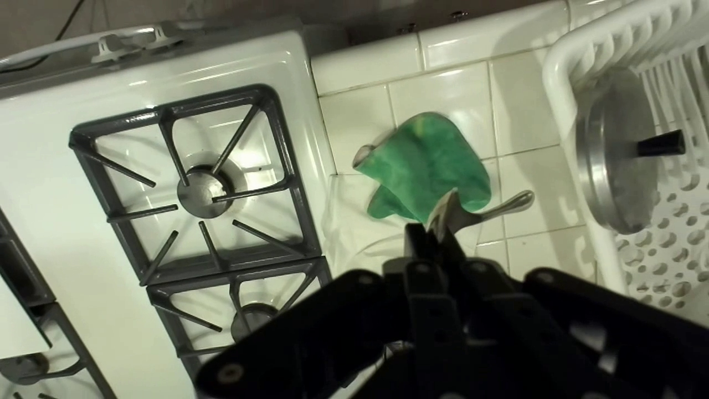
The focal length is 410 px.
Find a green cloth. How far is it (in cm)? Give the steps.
Location: (424, 162)
Opposite edges: (378, 182), (476, 154)
Span in the image = √((476 − 378)² + (182 − 154)²) = 102 px
Physical span ≈ 12.1 cm
Depth = focal length × physical span ÷ span in the image = 410 × 12.1 ÷ 102 = 48.6 cm
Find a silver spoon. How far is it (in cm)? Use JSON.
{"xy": [451, 218], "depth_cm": 16.5}
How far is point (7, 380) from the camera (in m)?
0.671
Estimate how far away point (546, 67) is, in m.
0.343
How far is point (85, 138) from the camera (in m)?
0.511
